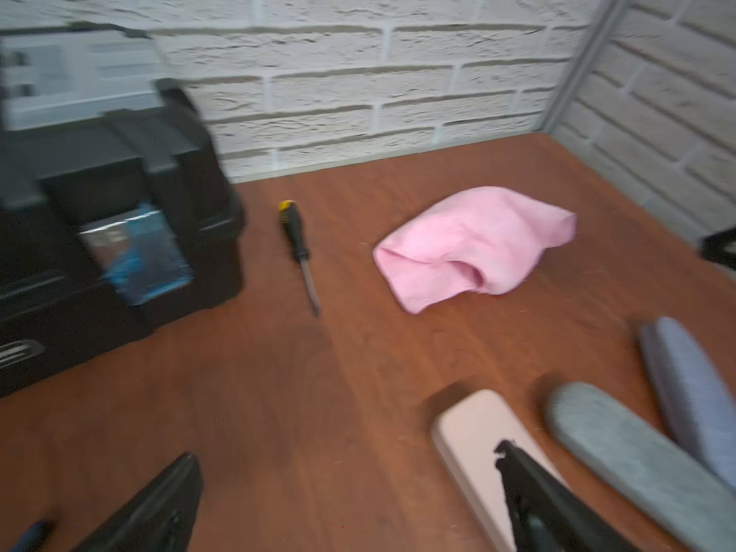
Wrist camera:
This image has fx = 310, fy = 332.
In the actual world, the pink case near x=468, y=444 is how far from pixel x=82, y=296? Around 0.313 m.
closer to camera: pixel x=232, y=121 or the pink case near x=468, y=444? the pink case near x=468, y=444
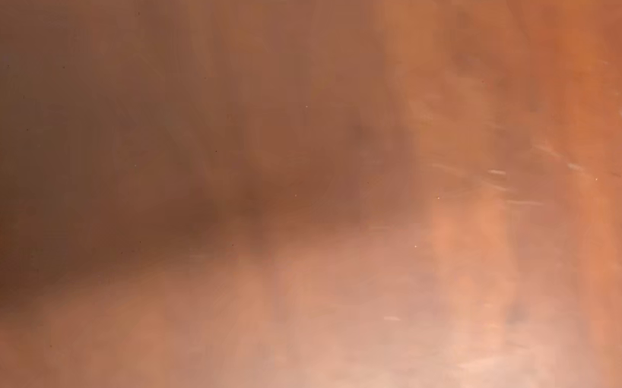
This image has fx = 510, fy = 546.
In the actual world, pixel x=368, y=318 is how far from pixel x=207, y=2? Around 0.120 m.
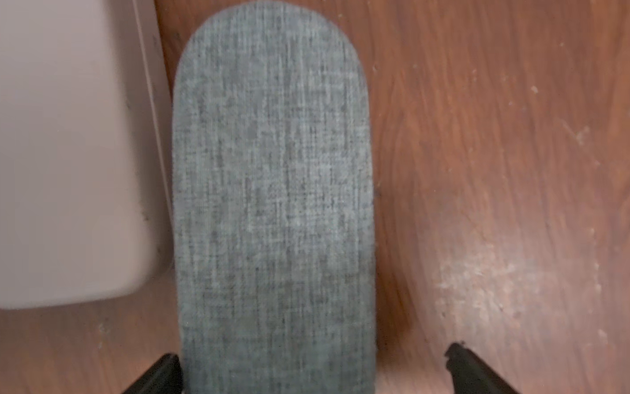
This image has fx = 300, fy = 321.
In the actual world, the grey fabric case near x=273, y=194 is how far from pixel x=446, y=235? Around 0.069 m.
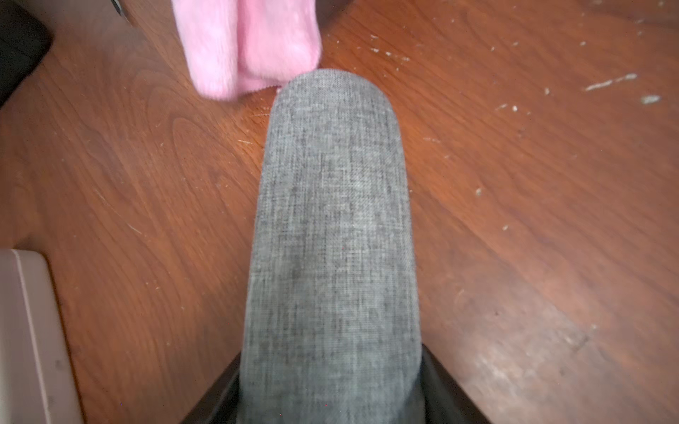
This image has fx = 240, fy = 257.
In the actual world, the grey eyeglass case near x=330, y=239 is how far from pixel x=155, y=206? Around 0.134 m.
